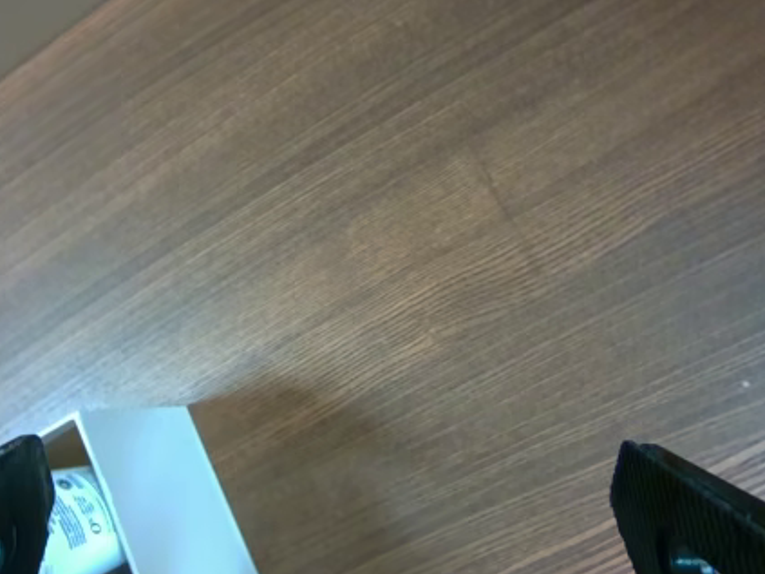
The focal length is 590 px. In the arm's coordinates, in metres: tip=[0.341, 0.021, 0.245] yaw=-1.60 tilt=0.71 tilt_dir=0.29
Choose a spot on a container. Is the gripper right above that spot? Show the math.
Container: pixel (165, 489)
Where the gripper would land: (466, 418)
Gap right in the picture ≈ -0.157 m
Gap up in the picture ≈ -0.039 m
Picture right, in the arm's axes = (cos(yaw), sin(yaw)) = (cos(-1.60), sin(-1.60)) = (-0.029, -1.000)
Picture up, in the arm's axes = (-sin(yaw), cos(yaw)) = (1.000, -0.029)
Move = gap right × picture right + gap up × picture up = -0.157 × (-0.029, -1.000) + (-0.039) × (1.000, -0.029) = (-0.034, 0.158) m
Goal = tip + move = (0.341, 0.021) + (-0.034, 0.158) = (0.307, 0.179) m
Distance to move = √((-0.034)² + 0.158²) = 0.162 m
Lined up (within 0.02 m)? 0.162 ≥ 0.02, so no
